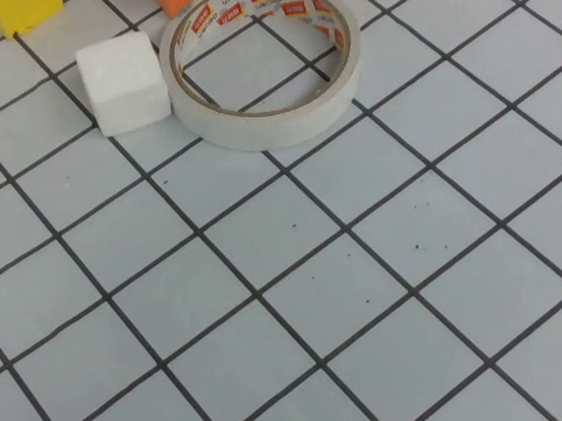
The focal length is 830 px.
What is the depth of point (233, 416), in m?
0.316
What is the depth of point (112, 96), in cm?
36.5
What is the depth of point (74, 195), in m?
0.375
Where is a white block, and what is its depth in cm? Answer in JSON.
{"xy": [120, 71], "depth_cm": 36.8}
